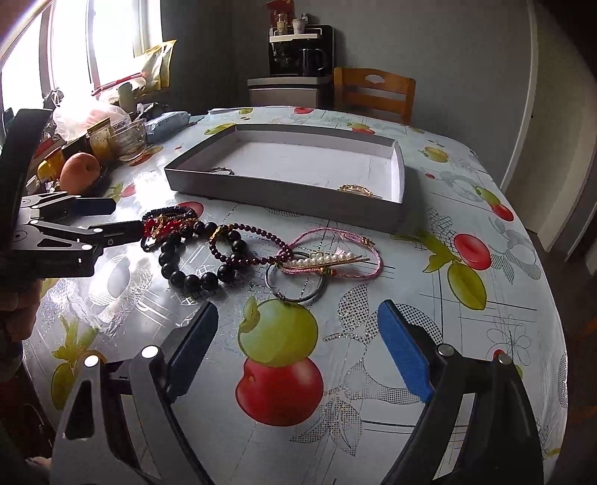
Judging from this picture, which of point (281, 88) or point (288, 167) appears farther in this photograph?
point (281, 88)

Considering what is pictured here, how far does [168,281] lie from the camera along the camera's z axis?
181 millimetres

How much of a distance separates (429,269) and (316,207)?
0.125 meters

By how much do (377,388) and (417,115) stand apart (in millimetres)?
1509

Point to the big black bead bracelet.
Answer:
(202, 274)

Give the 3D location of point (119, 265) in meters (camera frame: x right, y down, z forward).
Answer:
(-0.192, 0.023, 0.195)

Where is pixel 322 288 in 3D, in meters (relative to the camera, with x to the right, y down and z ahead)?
(0.021, 0.034, 0.176)

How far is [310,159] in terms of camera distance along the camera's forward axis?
13.14 inches

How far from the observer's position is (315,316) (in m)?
0.158

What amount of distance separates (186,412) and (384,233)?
0.750 ft

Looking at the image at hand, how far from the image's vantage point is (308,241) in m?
0.213

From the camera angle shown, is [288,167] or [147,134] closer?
[288,167]

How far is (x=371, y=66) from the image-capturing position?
1005mm

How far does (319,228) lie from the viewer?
8.92 inches

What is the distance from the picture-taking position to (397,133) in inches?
18.19

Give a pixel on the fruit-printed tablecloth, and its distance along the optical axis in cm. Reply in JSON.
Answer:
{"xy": [466, 299], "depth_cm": 15.7}

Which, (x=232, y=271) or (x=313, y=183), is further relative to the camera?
(x=313, y=183)

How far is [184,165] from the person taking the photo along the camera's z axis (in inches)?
11.82

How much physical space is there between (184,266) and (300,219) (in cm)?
12.5
